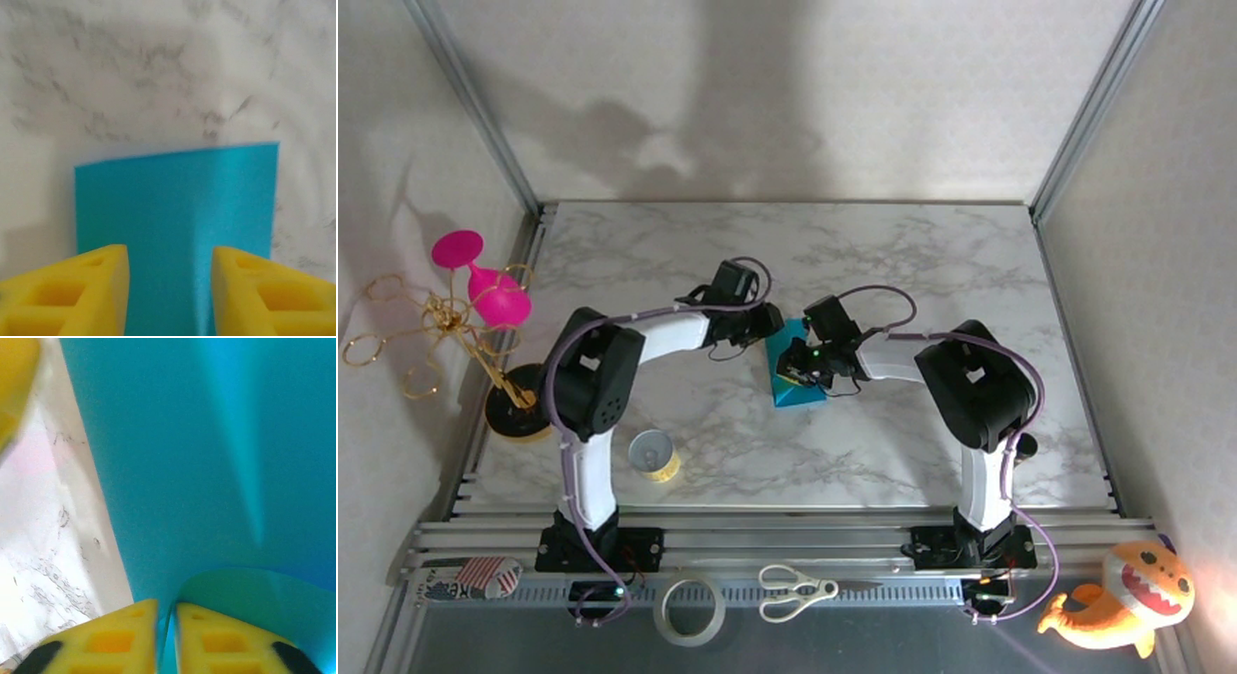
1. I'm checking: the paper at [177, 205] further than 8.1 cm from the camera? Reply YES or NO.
YES.
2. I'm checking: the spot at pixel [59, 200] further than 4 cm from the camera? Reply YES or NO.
YES.
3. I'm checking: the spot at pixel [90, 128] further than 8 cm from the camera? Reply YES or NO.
YES.
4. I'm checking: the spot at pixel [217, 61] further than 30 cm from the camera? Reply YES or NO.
NO.
